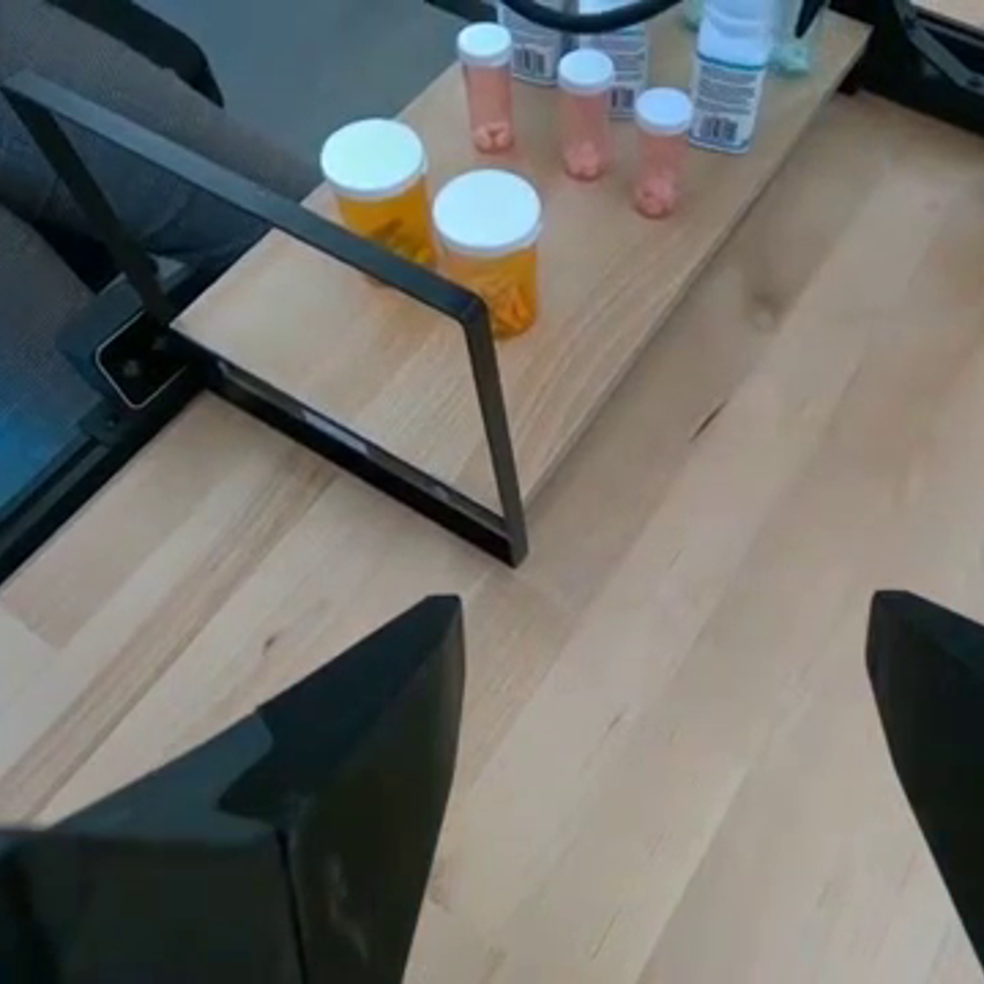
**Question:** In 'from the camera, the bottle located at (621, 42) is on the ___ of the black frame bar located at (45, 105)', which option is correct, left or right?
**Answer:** right

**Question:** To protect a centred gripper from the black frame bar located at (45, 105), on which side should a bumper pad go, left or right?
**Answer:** left

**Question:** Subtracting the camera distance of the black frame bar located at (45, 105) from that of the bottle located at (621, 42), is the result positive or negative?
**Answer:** positive

